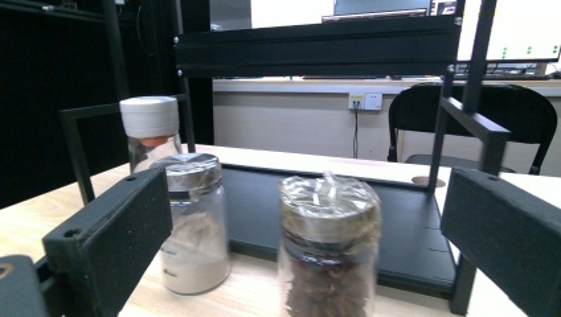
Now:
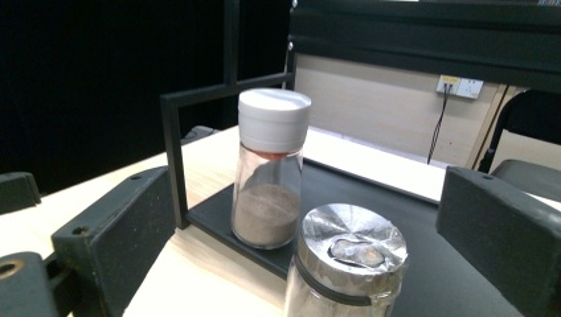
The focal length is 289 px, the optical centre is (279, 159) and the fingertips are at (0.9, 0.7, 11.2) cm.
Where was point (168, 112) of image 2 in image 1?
[67, 124]
